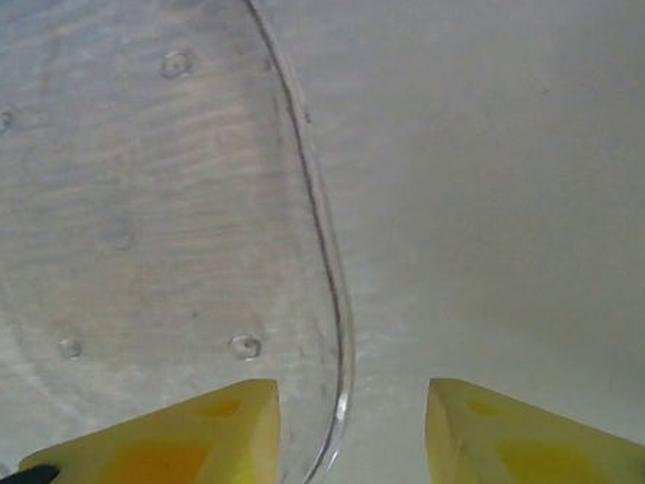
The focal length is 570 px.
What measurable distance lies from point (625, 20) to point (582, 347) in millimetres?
56

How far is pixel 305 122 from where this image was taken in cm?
11.4

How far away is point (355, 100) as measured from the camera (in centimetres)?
10.8

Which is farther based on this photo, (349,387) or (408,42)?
(349,387)

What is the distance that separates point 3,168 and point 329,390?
0.112 meters

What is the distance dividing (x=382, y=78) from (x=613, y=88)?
0.131ft

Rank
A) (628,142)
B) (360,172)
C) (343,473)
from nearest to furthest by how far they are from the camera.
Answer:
(628,142)
(360,172)
(343,473)

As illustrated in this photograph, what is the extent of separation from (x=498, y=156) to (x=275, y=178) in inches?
1.85

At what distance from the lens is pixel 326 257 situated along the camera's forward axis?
121mm

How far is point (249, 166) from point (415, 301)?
4.6 centimetres

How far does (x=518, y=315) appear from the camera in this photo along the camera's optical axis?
4.13 inches

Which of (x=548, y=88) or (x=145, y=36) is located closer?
(x=548, y=88)

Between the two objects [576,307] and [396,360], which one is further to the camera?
[396,360]

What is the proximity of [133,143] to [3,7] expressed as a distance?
0.174 feet

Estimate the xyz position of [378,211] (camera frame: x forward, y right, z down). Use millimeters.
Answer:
(112, 11, -6)

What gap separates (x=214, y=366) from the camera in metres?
0.145

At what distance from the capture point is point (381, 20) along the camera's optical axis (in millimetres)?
102

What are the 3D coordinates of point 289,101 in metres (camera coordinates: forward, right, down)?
(0.115, -0.007, -0.029)

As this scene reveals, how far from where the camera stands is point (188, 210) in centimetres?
13.5

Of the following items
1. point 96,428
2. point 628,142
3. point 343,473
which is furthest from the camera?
point 96,428

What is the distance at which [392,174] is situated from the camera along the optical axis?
109mm

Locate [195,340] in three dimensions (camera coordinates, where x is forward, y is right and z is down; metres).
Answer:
(0.145, -0.032, 0.024)

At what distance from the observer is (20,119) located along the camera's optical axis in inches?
6.08
